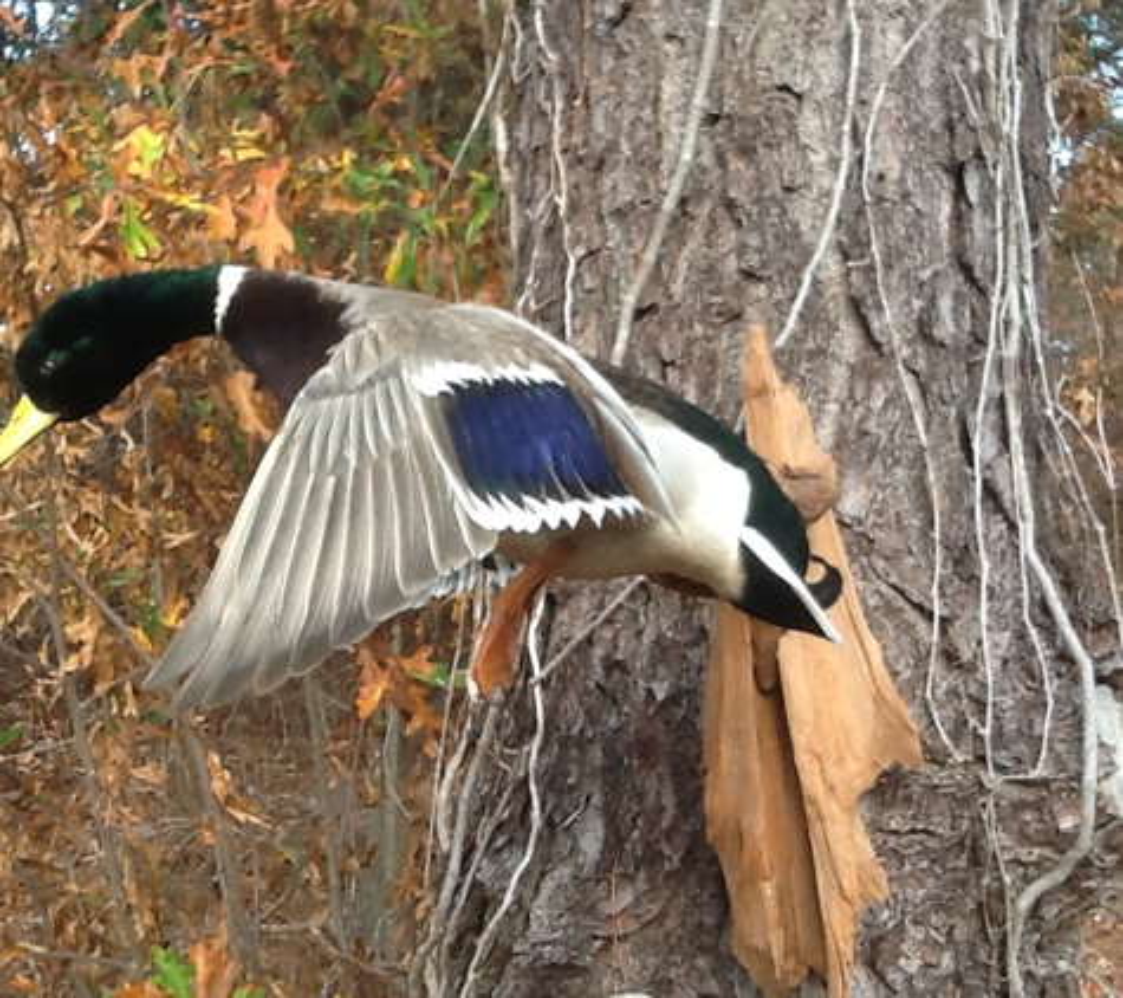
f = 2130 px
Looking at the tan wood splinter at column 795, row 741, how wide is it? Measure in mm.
roughly 138 mm
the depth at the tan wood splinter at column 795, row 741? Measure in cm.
roughly 136.2 cm
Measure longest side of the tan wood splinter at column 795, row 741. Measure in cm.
roughly 42.0 cm
